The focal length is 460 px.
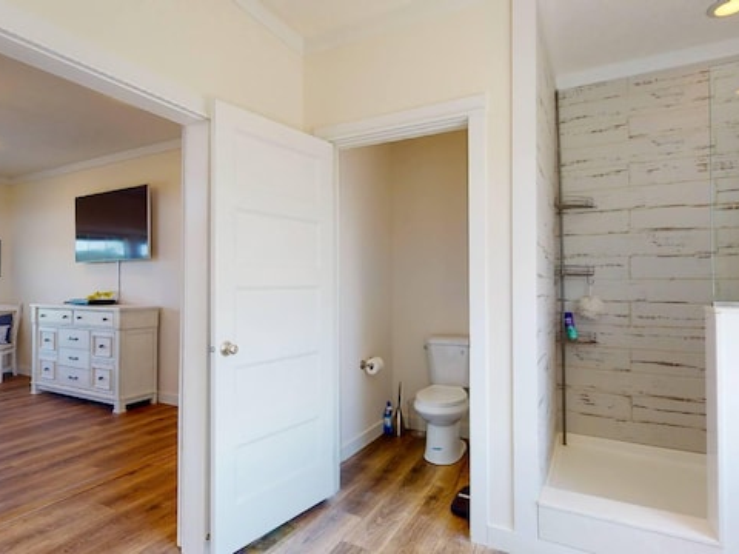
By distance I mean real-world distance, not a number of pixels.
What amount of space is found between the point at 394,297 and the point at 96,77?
2567 millimetres

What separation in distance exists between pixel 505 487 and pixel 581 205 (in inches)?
71.6

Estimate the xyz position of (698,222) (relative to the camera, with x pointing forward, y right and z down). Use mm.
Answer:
(2769, 1880, -314)

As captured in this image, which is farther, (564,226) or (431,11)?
(564,226)

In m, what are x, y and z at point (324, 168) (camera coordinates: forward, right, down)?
(2.42, -0.25, -0.58)

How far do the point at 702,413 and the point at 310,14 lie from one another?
310cm

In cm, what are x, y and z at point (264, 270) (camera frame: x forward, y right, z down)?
(207, -49, -3)

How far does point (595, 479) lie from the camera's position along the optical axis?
2.57 m

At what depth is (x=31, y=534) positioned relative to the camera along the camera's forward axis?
6.65ft

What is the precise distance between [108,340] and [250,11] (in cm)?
323

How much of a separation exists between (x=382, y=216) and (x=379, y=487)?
6.22 feet

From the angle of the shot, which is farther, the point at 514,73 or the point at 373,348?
the point at 373,348

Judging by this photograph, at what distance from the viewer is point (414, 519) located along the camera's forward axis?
2.29 metres

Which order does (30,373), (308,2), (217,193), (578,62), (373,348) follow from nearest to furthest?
(217,193) → (308,2) → (578,62) → (373,348) → (30,373)

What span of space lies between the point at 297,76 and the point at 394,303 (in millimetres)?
1841

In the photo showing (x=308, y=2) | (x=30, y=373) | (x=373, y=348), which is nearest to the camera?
(x=308, y=2)

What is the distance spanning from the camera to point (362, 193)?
3.23m

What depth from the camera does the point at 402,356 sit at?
3614 mm

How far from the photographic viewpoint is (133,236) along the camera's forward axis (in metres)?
4.37

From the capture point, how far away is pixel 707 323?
1.96 meters

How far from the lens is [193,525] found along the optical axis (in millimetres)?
1922

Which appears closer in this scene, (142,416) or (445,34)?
(445,34)

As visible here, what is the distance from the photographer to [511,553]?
2033 millimetres
